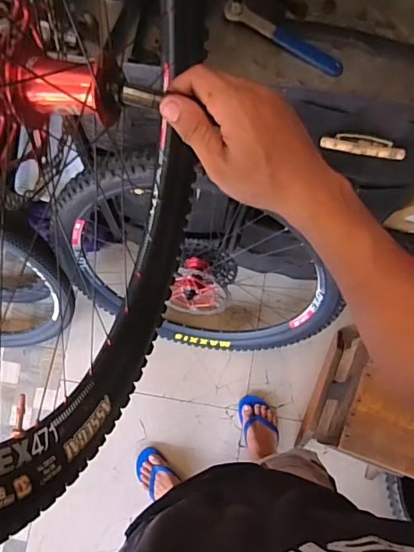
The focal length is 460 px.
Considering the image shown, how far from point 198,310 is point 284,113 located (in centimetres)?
86.1

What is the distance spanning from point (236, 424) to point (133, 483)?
0.367m

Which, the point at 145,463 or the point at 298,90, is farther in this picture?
the point at 145,463

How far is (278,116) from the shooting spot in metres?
0.362

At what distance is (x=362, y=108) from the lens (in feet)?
2.429

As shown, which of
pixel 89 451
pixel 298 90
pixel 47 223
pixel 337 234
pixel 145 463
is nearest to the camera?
pixel 337 234

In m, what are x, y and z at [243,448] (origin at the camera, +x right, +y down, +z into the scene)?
(0.111, 0.534, 1.369)

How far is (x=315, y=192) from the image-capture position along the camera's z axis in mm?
364

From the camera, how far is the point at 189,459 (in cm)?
138.6

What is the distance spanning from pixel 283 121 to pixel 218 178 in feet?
0.199

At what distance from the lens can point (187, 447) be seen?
139.5 centimetres

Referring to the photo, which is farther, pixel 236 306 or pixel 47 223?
pixel 236 306

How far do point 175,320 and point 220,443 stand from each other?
0.413 m

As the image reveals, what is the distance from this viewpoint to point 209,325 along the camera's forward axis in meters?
1.397

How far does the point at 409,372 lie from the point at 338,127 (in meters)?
0.524

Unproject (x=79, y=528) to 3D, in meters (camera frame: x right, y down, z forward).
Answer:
(-0.391, 0.774, 1.301)

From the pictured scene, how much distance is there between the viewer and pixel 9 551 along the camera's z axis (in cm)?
127.7

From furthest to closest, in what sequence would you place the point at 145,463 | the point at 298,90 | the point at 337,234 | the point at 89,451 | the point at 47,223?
the point at 145,463
the point at 47,223
the point at 298,90
the point at 89,451
the point at 337,234

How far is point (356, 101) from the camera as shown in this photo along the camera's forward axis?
0.735 metres

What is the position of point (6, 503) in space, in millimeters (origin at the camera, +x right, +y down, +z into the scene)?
(-156, 176, 329)

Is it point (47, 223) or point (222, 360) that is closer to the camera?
point (47, 223)

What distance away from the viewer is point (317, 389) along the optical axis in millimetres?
1383

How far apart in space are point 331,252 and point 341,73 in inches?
18.20
